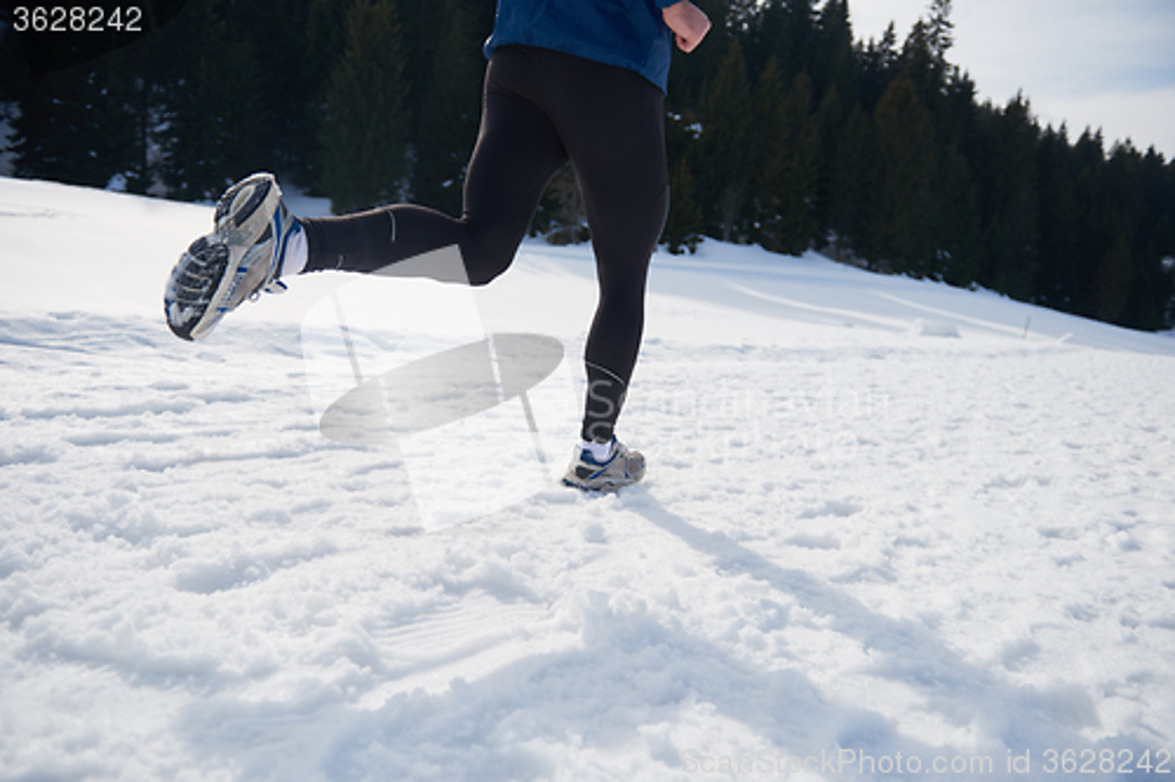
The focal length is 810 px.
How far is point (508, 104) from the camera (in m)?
1.56
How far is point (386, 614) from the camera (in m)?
1.05
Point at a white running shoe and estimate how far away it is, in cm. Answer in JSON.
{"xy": [231, 259], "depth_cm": 131.2}
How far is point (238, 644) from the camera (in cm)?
95.7
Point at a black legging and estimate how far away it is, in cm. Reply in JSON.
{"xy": [515, 184], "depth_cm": 156.8}
